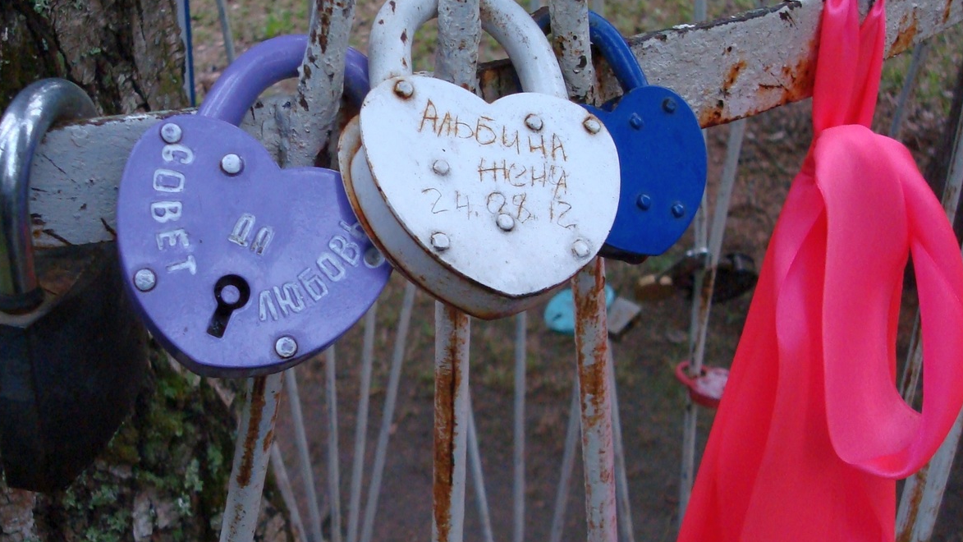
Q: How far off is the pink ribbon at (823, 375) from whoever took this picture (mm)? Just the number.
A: 447
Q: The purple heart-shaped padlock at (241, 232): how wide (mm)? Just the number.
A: 86
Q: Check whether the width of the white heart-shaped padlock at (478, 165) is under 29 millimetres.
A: no
